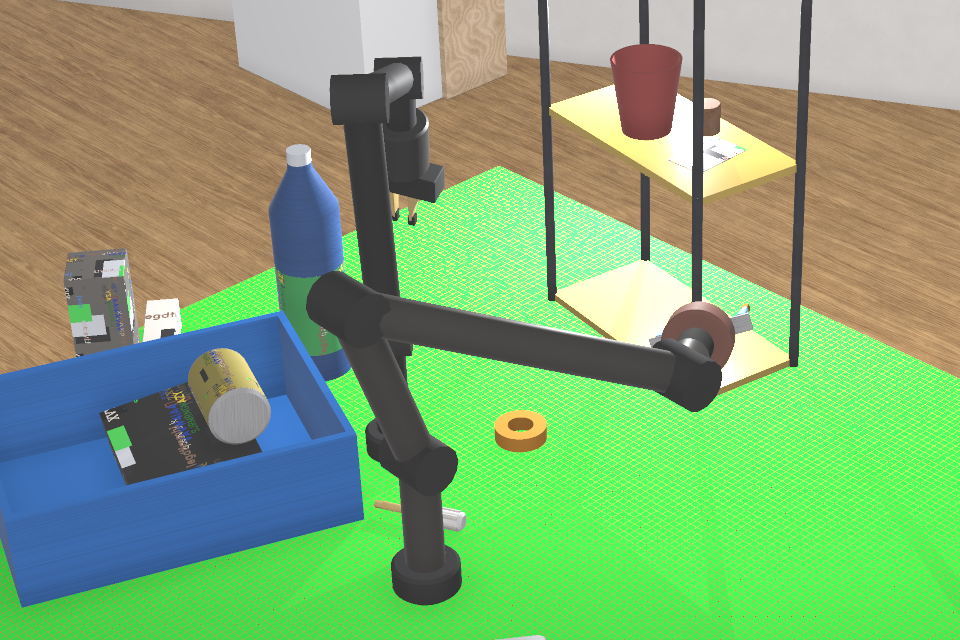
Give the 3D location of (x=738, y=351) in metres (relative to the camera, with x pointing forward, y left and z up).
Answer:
(2.727, -0.331, -0.040)

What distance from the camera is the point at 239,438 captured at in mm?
2462

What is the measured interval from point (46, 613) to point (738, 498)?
798mm

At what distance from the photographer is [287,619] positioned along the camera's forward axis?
2319 millimetres

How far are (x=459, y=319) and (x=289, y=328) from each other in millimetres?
516

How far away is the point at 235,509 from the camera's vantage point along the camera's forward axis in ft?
7.868

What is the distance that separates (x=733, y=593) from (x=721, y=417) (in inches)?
13.59

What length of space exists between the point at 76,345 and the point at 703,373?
85.0 cm

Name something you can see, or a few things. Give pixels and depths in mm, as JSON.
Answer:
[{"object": "bottle", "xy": [306, 253], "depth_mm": 2630}, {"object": "card", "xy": [712, 154], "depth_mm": 2592}]

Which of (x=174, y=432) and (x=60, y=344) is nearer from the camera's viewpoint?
(x=174, y=432)

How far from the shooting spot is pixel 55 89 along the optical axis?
559.0cm

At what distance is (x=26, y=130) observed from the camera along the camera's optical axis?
5.384 m

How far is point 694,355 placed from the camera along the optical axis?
2237 millimetres

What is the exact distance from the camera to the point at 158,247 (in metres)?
4.825

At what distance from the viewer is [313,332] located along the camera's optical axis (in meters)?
2.689

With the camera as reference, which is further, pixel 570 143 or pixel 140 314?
pixel 570 143

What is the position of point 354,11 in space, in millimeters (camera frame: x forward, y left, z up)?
(5154, 304, 748)
